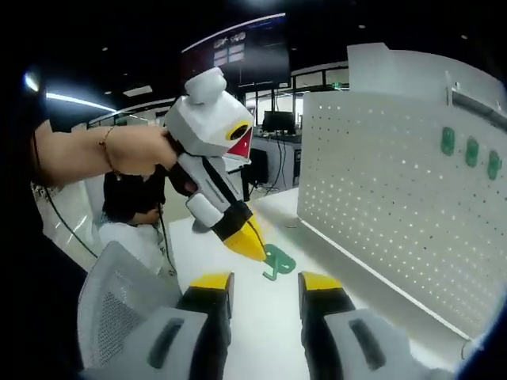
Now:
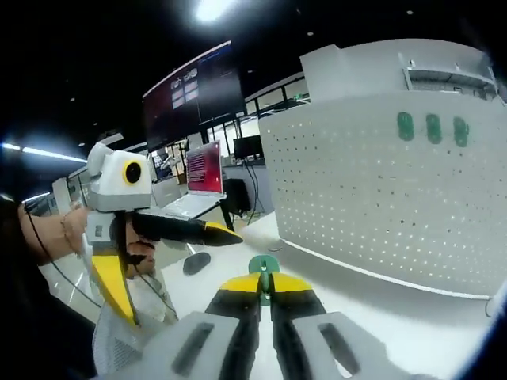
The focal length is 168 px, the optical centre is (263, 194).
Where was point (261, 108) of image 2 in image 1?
[298, 86]
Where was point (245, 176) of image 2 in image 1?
[269, 149]
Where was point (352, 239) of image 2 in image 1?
[369, 235]
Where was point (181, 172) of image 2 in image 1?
hidden
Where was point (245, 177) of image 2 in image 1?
[268, 150]
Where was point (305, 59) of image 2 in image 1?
[352, 50]
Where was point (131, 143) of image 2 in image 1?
[159, 97]
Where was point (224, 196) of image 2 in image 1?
[249, 162]
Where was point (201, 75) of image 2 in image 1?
[248, 40]
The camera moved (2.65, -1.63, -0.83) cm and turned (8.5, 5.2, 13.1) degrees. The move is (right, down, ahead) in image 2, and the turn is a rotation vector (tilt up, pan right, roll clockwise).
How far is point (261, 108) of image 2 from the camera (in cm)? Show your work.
Same point in image 1: (298, 86)
Lens distortion: too large to triangulate
Depth ~ 431.7 cm
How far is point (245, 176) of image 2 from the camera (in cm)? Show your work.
Same point in image 1: (269, 149)
Lens distortion: small
With the camera's turn undone = (269, 149) rotated by (-8.5, -5.2, -13.1) degrees = (247, 176)
Shift in x = 247 - 245 = 2 px, too small to triangulate
Depth ~ 276.7 cm
